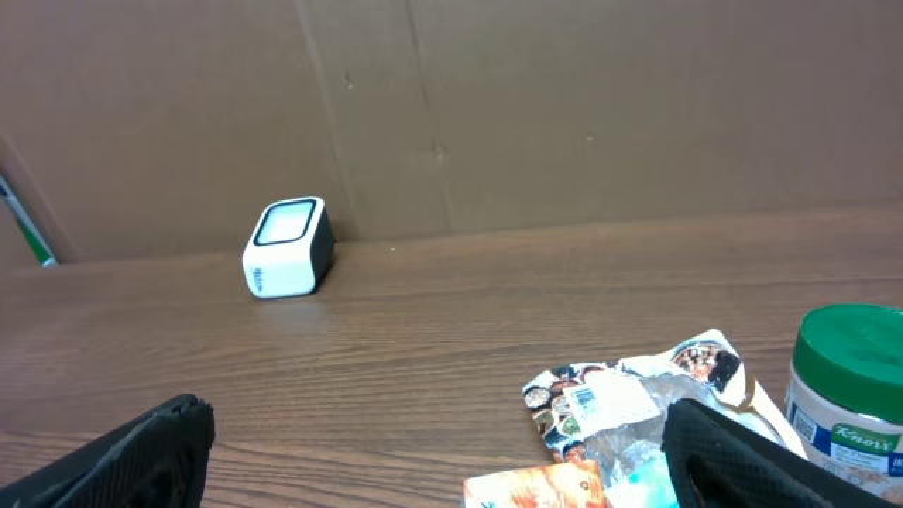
(1) Straight-line distance, gripper fingertips to the green-lidded jar located at (x=844, y=390)? Round it.
Solution: The gap is 0.23 m.
